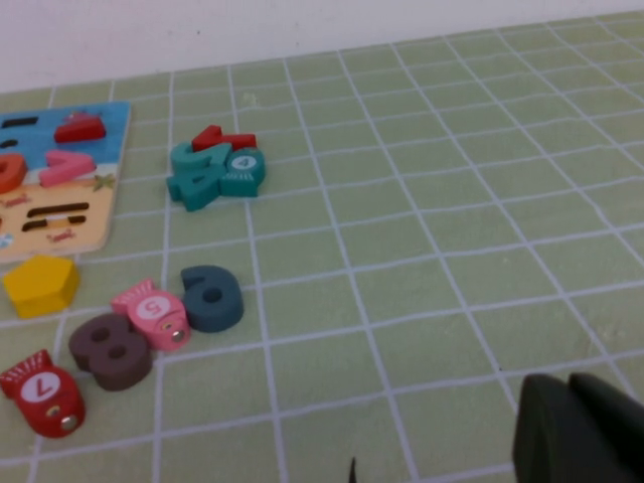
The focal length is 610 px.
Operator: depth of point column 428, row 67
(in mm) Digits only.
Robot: 495
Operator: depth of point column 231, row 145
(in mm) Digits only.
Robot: 389
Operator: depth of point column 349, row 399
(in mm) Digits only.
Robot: 260
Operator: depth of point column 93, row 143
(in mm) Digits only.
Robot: 412
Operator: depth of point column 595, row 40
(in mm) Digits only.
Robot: 525
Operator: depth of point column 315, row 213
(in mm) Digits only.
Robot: 356
